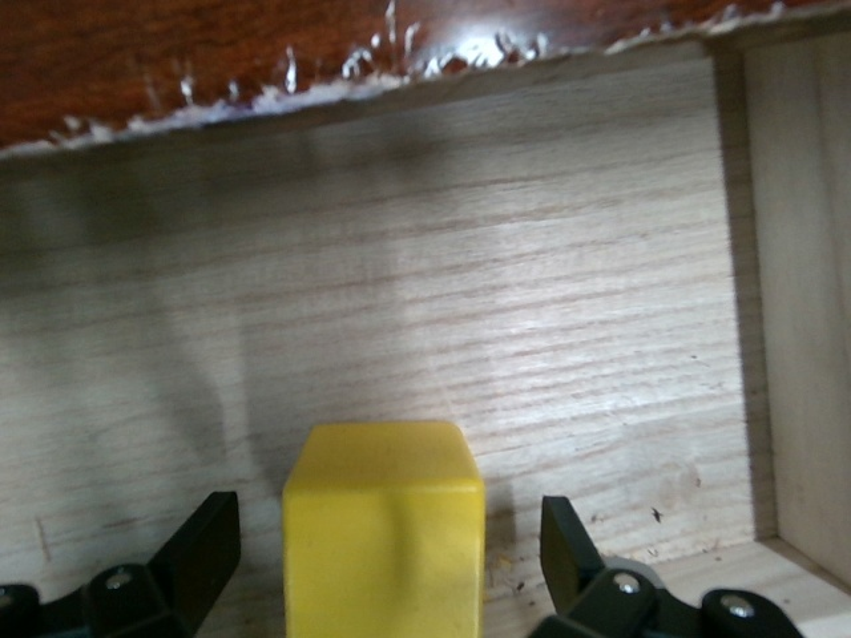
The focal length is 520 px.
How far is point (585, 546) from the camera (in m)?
0.12
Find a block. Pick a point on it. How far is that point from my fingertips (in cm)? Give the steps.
Where the fingertips would meet: at (394, 508), depth ~ 16.4 cm
Block: at (382, 497), depth ~ 12.3 cm
Ahead = object depth - fingertip depth = 12.3 - 16.4 = -4.1 cm
Right of the fingertips ~ 0.0 cm
Down from the fingertips ~ -1.7 cm
Distance = sqrt(ahead**2 + right**2 + down**2) = sqrt((-4.1)**2 + 0.0**2 + (-1.7)**2) = 4.4 cm
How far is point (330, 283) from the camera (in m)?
0.16
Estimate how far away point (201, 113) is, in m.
0.07
